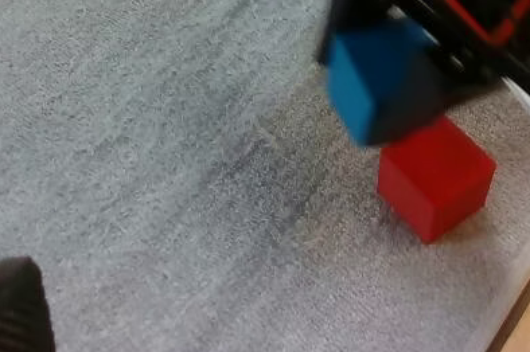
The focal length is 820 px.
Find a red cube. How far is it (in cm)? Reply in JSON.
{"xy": [437, 179], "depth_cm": 38.3}
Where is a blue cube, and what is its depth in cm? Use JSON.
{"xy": [374, 82], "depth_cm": 33.9}
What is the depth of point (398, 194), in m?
0.402
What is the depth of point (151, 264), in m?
0.408
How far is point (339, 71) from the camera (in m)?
0.357
